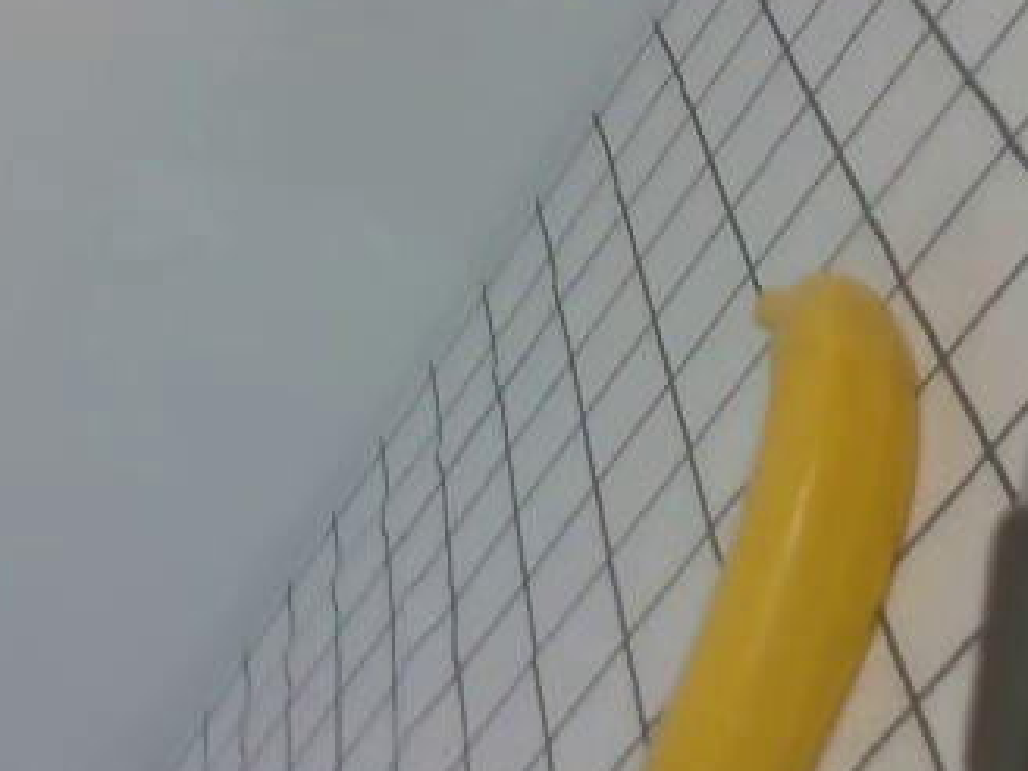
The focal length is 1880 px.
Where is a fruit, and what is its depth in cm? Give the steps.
Pixel: (785, 628)
Edges: (709, 606), (867, 648)
Span in pixels = √((867 - 709)² + (648 - 606)²) = 163 px
Real span ≈ 3.8 cm
Depth = focal length × real span / span in pixels = 1880 × 3.8 / 163 = 43.8 cm
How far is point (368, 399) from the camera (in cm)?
85.9
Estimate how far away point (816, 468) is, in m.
0.458
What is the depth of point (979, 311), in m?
0.473
